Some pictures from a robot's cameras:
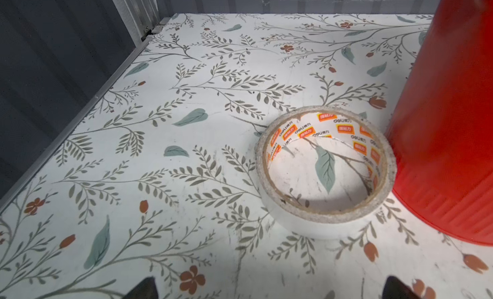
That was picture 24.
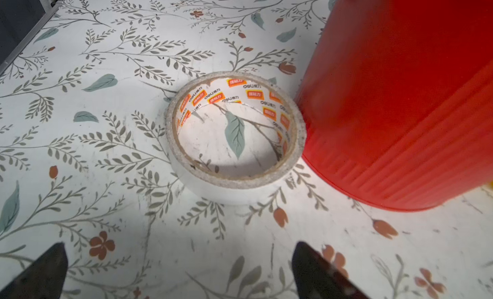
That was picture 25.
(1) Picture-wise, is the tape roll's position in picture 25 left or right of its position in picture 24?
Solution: Left
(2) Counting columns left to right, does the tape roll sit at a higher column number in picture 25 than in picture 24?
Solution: No
